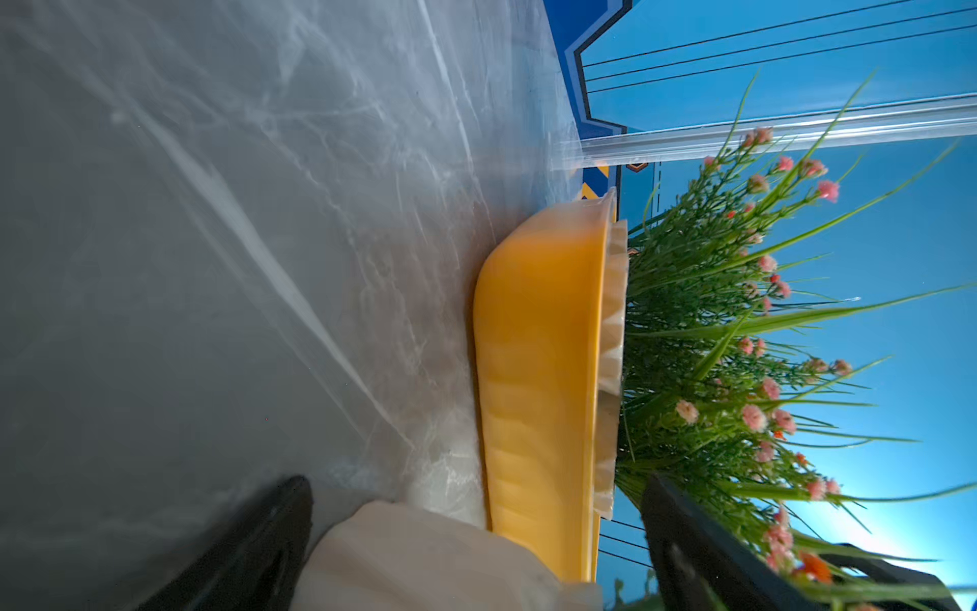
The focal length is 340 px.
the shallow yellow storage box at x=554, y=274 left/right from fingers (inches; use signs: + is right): +1.5
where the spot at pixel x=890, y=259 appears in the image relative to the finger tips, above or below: above
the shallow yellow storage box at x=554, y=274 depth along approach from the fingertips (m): 0.094
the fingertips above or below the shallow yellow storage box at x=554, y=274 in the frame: below
